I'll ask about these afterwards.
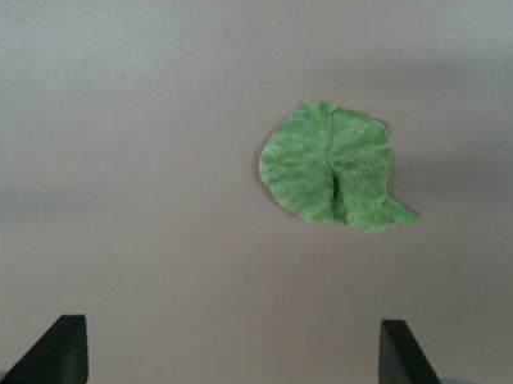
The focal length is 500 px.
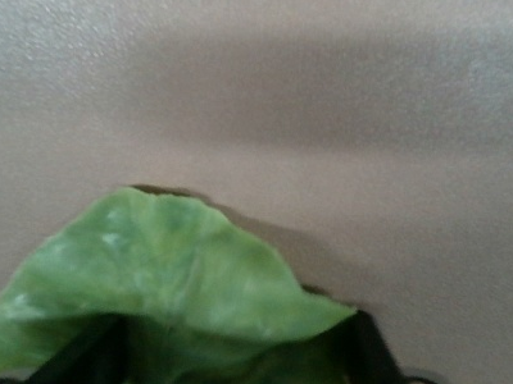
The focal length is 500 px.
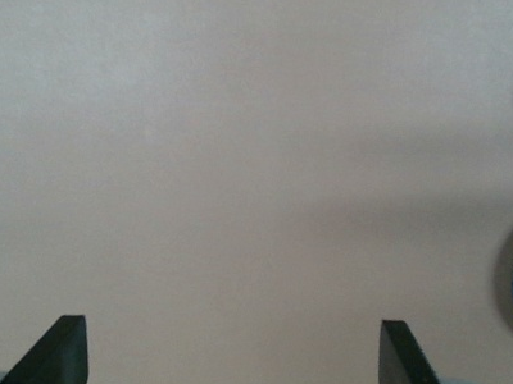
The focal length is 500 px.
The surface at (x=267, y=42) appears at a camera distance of 537 mm.
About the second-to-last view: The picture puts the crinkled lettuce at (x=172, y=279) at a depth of 130 mm.
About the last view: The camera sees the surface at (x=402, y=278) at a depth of 595 mm.
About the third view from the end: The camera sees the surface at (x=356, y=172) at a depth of 429 mm.
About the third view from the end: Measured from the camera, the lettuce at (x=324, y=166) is 436 mm away.
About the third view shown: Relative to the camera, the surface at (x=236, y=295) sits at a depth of 600 mm.
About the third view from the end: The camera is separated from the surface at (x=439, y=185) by 448 mm.
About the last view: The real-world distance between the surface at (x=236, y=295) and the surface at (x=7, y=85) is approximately 354 mm.
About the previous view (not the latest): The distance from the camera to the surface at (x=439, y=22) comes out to 124 mm.
